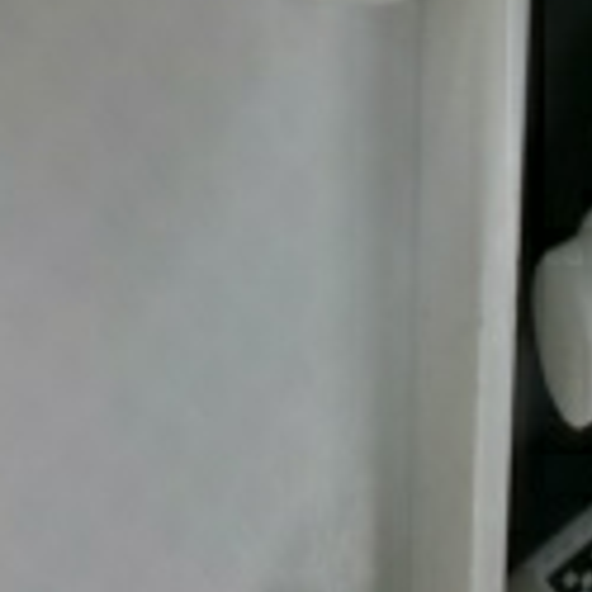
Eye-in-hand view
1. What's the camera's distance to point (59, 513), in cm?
Approximately 14.2 cm
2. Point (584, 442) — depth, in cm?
Approximately 17.2 cm
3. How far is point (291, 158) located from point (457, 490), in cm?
Approximately 4.8 cm
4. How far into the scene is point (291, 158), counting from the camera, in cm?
Approximately 14.6 cm
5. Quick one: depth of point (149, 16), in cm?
Approximately 13.5 cm
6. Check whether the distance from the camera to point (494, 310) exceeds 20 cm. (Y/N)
N
